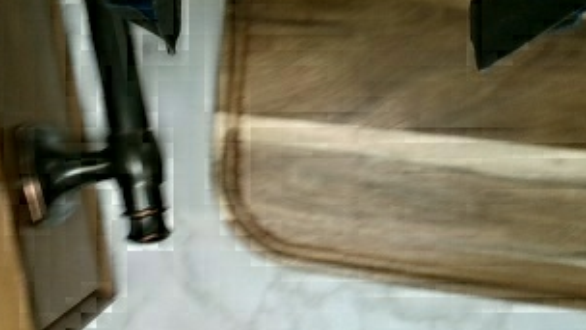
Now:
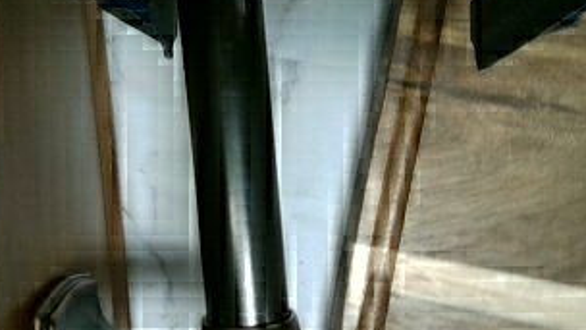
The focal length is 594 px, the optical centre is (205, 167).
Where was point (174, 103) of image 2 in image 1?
hidden
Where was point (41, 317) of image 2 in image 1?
[23, 132]
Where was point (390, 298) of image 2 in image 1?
[238, 143]
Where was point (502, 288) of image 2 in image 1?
[301, 130]
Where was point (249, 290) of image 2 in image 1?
[126, 114]
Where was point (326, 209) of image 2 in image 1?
[204, 96]
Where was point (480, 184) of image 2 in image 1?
[285, 68]
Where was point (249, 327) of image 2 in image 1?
[127, 132]
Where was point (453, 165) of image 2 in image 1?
[268, 58]
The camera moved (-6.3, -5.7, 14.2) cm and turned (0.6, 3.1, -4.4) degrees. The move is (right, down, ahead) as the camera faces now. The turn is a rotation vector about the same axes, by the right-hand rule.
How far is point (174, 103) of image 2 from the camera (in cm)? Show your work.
In image 1: hidden, so can't triangulate
Depth by eye ≈ 22.9 cm
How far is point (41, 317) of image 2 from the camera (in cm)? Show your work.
In image 1: (23, 132)
Lens distortion: small
Corrected for the turn = (23, 132) rotated by (-0.6, -3.1, 4.4) degrees = (-10, 122)
Shift in y = 122 − 317 = -195 px
Pixels from centre = 122 − 167 = -45 px
Depth = (focal length × move down − pixels from centre × move ahead) / shift = (594 × (-5.7) − (-45) × 14.2) / (-195) = (-3385.8 − (-639)) / (-195) = -2746.8 / (-195) = 14.1 cm
